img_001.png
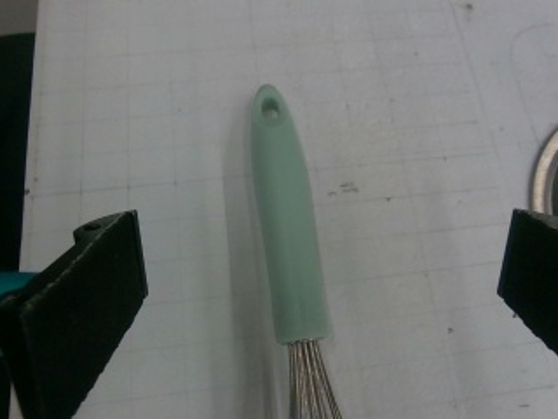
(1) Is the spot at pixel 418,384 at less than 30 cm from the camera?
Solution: yes
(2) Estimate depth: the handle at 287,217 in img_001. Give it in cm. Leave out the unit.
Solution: 16.8
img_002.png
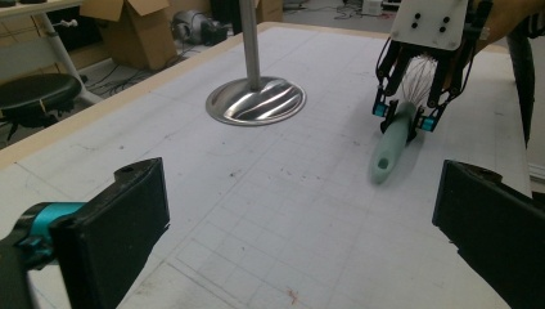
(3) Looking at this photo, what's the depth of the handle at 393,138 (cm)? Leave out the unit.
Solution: 29.1
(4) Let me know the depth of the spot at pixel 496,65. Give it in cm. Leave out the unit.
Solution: 47.4
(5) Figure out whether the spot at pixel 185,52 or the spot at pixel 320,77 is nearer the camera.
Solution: spot at pixel 320,77
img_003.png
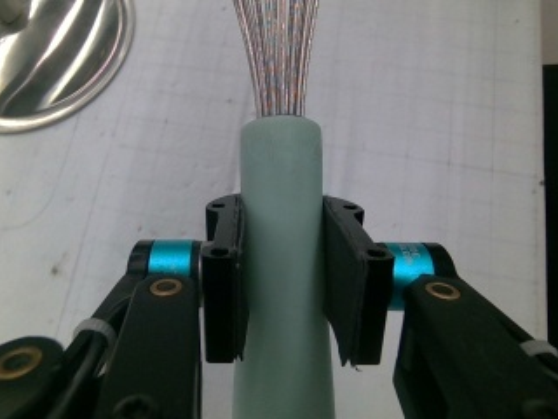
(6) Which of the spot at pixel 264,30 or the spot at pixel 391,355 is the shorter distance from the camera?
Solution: spot at pixel 264,30
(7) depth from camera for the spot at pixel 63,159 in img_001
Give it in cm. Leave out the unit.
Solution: 19.5
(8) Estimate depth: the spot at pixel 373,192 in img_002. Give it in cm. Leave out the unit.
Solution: 26.5
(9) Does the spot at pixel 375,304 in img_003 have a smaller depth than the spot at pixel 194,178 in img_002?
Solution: yes
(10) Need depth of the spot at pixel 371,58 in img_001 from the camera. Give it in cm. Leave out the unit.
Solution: 22.1
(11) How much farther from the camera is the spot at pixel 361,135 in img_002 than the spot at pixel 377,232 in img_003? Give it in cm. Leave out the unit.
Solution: 12.3
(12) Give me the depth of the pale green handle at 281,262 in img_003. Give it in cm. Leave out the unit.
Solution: 9.0
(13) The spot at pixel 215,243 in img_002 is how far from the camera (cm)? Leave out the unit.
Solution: 23.0
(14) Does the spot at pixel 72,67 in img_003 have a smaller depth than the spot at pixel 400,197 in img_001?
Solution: no
